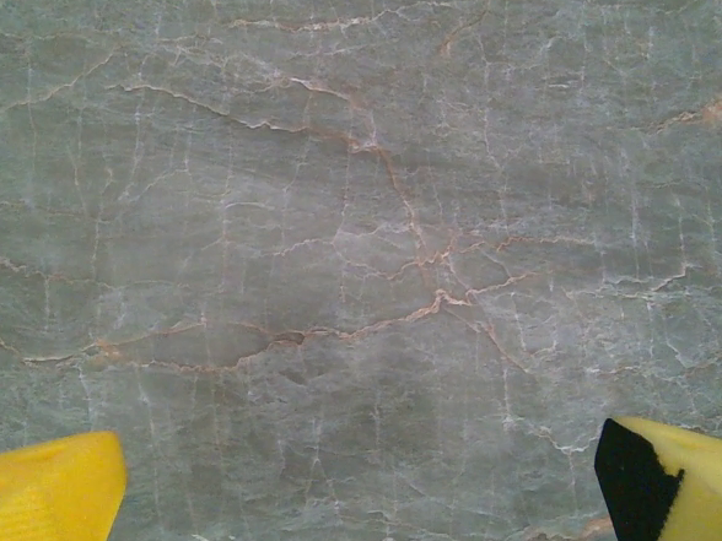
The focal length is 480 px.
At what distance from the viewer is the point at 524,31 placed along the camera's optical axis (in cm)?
20.6

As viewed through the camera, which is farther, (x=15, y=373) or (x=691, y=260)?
(x=691, y=260)

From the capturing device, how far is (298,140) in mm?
188

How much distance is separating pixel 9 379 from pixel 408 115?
6.94 inches

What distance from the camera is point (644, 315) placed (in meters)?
0.197

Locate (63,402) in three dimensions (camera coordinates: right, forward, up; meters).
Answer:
(-0.104, 0.166, -0.046)

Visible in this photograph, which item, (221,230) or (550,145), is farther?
(550,145)

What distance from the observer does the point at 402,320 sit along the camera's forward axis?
18.5 centimetres

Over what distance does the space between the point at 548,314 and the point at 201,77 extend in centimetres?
16.5

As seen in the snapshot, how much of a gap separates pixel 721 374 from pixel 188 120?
0.775ft

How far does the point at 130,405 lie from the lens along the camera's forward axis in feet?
0.554

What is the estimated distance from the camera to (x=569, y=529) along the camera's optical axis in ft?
0.601

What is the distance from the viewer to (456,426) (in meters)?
0.182

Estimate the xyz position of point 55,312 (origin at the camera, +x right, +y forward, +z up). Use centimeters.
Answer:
(-10.9, 16.9, -1.5)

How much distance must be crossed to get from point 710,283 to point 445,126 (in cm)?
12.9

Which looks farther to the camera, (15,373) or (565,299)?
(565,299)

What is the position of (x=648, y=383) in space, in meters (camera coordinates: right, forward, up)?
(0.115, 0.194, -0.045)

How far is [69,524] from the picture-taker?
7.8 cm

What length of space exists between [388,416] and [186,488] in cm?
7.6

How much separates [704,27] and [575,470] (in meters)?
0.202

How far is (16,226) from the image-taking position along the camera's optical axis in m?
0.171
